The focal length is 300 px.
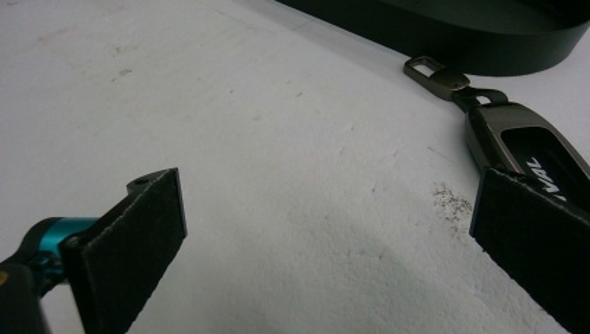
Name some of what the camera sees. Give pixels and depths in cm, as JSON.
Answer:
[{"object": "fob", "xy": [519, 137], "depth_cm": 14.7}, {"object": "tray wall", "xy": [445, 42], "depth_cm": 19.2}]

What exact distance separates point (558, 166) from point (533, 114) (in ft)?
0.095

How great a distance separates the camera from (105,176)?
0.157 m

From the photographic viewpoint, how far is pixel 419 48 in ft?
0.674

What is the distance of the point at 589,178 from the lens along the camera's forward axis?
0.128 metres

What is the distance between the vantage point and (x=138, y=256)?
0.068 m

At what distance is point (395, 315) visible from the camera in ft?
0.373

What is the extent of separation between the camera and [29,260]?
6.3 cm

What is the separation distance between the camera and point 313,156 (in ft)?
0.531

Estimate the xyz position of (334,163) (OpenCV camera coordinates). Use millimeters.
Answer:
(21, -2, 158)

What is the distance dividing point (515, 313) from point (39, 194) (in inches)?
8.64

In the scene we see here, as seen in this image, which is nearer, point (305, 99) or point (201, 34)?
point (305, 99)

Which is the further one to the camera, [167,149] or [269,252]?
[167,149]

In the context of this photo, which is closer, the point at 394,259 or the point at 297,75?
the point at 394,259

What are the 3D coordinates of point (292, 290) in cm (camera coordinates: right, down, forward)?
(0.0, 4.9, 12.1)

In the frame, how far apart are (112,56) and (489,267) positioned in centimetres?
26.9

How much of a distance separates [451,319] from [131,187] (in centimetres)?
11.8

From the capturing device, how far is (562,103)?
0.183 meters
